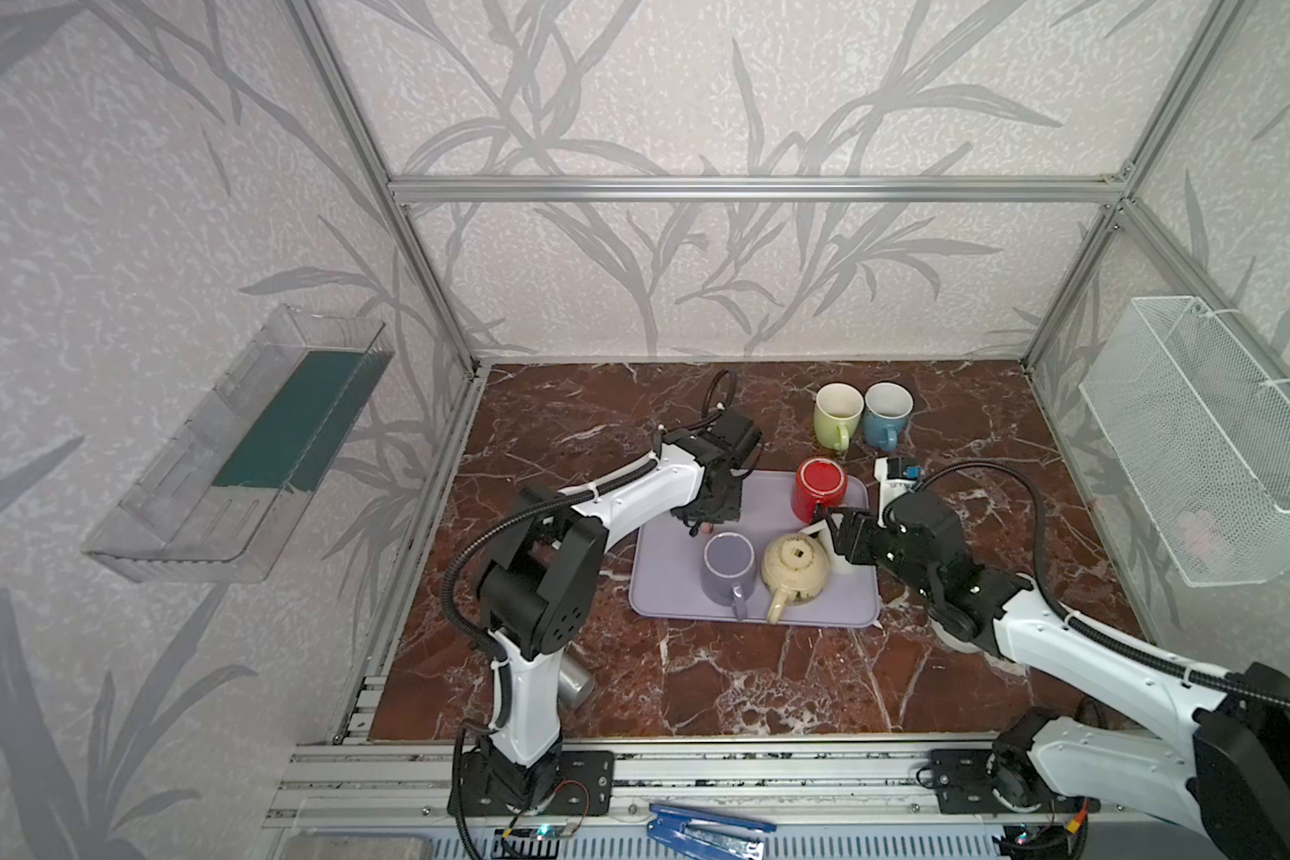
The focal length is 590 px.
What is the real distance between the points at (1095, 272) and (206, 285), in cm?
132.2
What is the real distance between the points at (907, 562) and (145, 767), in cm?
81.6
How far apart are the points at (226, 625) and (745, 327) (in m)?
0.925
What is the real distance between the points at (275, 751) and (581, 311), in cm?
82.1
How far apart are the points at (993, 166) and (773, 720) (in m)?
0.916
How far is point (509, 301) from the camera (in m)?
1.161
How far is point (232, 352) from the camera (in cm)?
68.9
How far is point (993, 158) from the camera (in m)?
0.959
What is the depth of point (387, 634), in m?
0.900
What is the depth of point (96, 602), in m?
0.540
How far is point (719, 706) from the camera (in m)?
0.814
